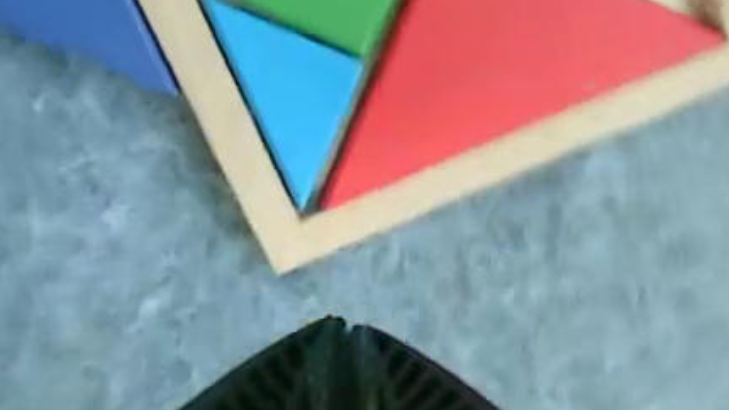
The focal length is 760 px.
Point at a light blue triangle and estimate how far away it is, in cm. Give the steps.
Location: (297, 82)
Opposite edges: (247, 104), (348, 56)
Size in pixels = √((348 − 247)² + (104 − 56)²) = 112 px
Physical size ≈ 2.3 cm
Distance from the camera = focal length × physical size / size in pixels = 760 × 2.3 / 112 = 15.6 cm
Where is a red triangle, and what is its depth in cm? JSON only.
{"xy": [511, 34], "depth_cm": 16.0}
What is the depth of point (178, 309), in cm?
17.2
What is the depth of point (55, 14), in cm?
14.4
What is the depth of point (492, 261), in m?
0.184
